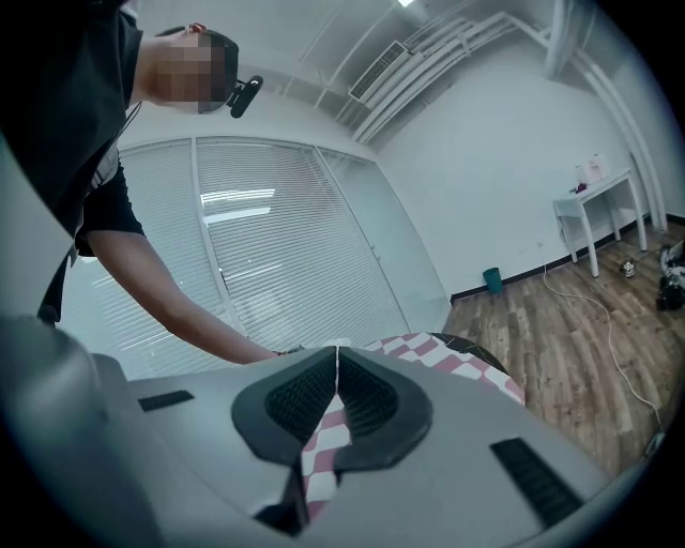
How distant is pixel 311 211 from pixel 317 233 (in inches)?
7.45

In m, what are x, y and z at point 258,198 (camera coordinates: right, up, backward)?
(-0.531, 0.456, -0.914)

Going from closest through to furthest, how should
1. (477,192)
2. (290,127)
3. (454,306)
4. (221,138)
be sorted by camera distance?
(221,138) → (290,127) → (477,192) → (454,306)

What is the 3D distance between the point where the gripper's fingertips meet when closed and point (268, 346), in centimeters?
74.9

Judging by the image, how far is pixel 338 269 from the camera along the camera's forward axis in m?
1.087

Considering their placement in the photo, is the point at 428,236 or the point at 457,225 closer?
the point at 457,225

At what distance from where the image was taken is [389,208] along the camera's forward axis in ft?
5.927

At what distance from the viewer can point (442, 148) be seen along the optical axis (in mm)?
1602

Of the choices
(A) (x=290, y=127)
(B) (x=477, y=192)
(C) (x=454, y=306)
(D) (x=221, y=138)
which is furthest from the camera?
(C) (x=454, y=306)

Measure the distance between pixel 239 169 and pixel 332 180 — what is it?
0.798 metres

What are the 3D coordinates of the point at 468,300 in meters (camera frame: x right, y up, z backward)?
(1.729, -0.415, -1.857)

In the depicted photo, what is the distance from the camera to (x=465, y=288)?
195.1 centimetres

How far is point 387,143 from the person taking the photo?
6.792 ft

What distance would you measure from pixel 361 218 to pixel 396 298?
76.1cm

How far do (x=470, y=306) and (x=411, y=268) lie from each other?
1015 mm

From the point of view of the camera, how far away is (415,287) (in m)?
1.568

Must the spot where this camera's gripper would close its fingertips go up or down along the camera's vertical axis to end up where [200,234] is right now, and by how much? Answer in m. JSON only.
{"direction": "up", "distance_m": 0.231}

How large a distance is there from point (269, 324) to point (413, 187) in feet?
7.767

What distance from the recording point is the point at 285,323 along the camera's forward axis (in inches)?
30.66

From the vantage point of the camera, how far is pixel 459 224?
70.27 inches

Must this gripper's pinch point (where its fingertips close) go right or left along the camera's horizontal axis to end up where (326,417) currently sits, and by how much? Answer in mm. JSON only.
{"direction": "left", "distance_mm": 37}

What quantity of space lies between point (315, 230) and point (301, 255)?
0.743ft

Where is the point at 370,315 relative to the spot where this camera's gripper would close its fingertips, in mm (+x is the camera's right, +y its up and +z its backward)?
(213, -268, -1002)

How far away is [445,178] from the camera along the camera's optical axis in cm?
171.7

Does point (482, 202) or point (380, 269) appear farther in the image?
point (482, 202)

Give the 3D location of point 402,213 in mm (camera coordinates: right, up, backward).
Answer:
(807, 744, -1988)

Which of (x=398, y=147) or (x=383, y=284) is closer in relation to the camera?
(x=383, y=284)
